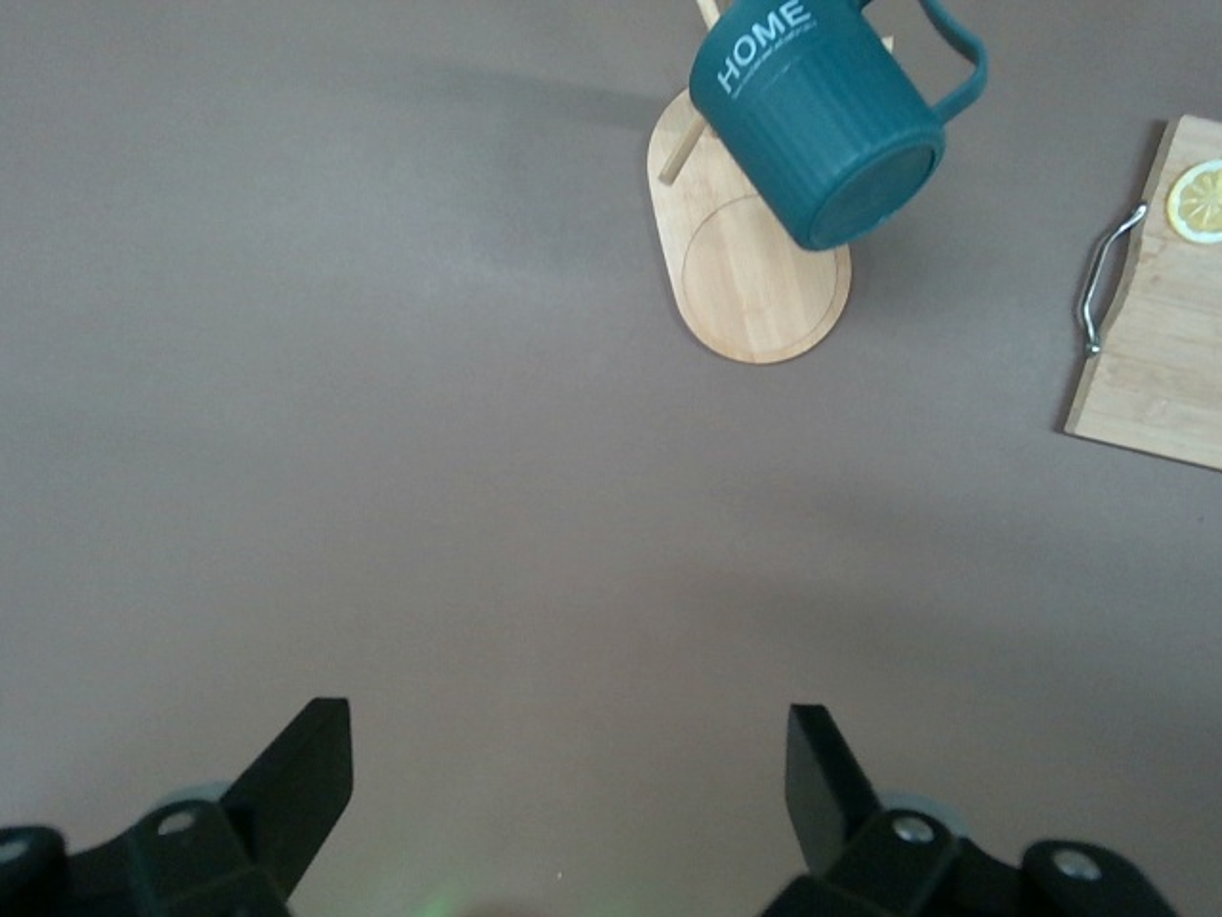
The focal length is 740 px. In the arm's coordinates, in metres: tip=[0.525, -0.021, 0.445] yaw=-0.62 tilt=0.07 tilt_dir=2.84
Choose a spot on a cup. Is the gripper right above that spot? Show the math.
Cup: pixel (821, 113)
Spot straight below the gripper: (640, 482)
Offset right in the picture ≈ 0.089 m
Offset up in the picture ≈ 0.192 m
Picture right, in the arm's axes = (cos(yaw), sin(yaw)) = (cos(-0.62), sin(-0.62)) = (0.814, -0.581)
Picture up, in the arm's axes = (-sin(yaw), cos(yaw)) = (0.581, 0.814)
Move = offset right × picture right + offset up × picture up = 0.089 × (0.814, -0.581) + 0.192 × (0.581, 0.814) = (0.184, 0.105) m
Target = tip + move = (0.525, -0.021) + (0.184, 0.105) = (0.709, 0.084) m
Length of the move = √(0.184² + 0.105²) = 0.212 m
Lined up (within 0.02 m)? 0.212 ≥ 0.02, so no
